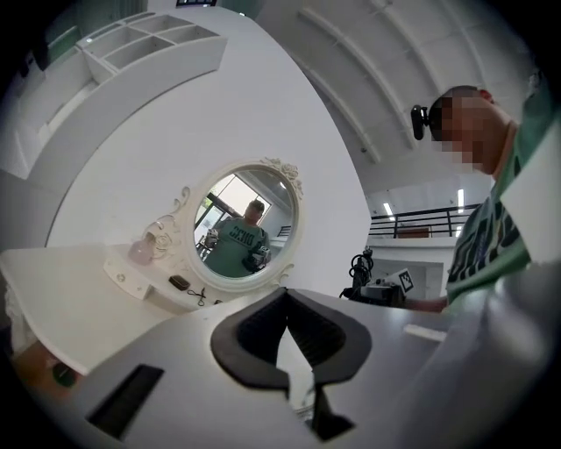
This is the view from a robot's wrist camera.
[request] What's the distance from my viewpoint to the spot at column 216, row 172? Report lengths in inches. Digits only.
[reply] 20.3
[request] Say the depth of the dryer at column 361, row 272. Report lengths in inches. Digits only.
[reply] 12.0
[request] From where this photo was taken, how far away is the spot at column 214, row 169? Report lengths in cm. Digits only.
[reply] 51.1
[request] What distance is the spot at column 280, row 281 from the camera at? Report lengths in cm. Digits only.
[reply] 64.1
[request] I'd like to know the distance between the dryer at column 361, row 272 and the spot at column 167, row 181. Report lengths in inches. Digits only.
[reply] 29.2
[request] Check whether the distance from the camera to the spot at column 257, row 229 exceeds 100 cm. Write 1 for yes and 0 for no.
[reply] 0
